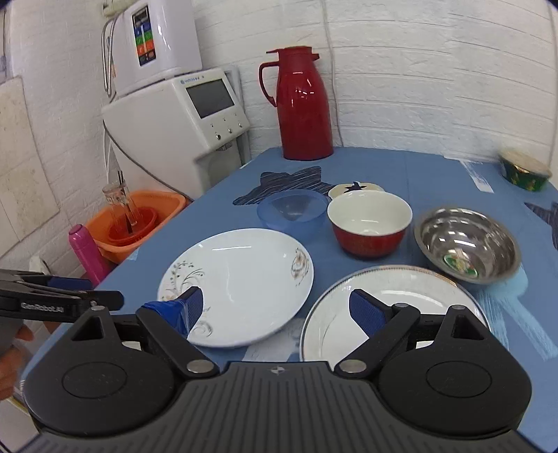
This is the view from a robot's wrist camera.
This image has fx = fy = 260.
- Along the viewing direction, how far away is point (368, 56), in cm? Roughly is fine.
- Roughly 53 centimeters.
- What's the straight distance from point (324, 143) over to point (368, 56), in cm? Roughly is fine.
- Roughly 27 centimeters in a straight line.
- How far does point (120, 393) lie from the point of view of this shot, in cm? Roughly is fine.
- It's about 4 centimeters away.
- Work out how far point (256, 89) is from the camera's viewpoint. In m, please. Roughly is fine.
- Estimated at 0.71 meters.
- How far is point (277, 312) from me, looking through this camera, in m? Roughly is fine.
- It's 0.26 meters away.
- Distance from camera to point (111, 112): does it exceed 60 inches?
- No.
